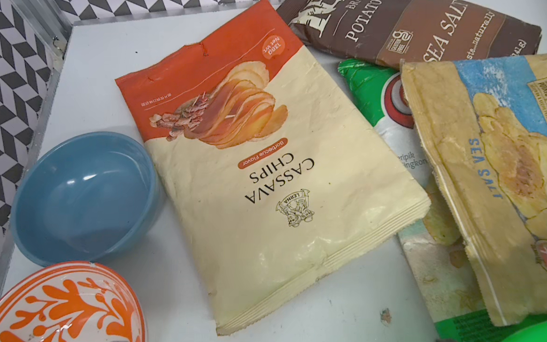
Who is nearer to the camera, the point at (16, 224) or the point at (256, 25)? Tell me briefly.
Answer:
Closer: the point at (16, 224)
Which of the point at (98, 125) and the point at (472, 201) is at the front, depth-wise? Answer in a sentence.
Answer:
The closer one is the point at (472, 201).
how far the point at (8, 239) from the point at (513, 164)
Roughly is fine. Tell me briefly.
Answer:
Straight line: 49 cm.
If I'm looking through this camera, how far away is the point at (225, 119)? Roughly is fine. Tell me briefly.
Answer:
Close to 29 cm.
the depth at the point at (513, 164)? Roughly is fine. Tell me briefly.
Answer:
About 28 cm.
